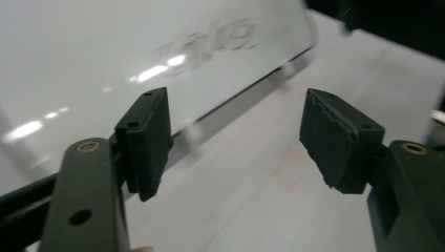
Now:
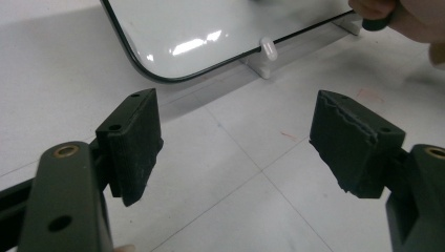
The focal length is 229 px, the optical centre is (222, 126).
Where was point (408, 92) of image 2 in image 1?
hidden
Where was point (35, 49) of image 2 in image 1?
out of view
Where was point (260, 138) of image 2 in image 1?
[204, 211]
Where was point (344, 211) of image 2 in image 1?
out of view
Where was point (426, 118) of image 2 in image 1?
hidden
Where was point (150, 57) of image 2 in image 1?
hidden
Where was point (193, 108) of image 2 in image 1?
hidden
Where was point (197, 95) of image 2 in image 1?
hidden
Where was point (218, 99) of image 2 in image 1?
[164, 173]
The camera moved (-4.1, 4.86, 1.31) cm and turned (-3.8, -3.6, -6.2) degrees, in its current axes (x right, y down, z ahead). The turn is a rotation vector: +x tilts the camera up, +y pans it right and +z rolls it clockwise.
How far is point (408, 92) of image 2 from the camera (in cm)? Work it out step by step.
Same point in image 1: hidden, so can't triangulate
Depth by eye ≈ 24.5 cm
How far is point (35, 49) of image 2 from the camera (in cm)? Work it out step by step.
Same point in image 1: out of view, so can't triangulate
Depth by eye ≈ 21.8 cm
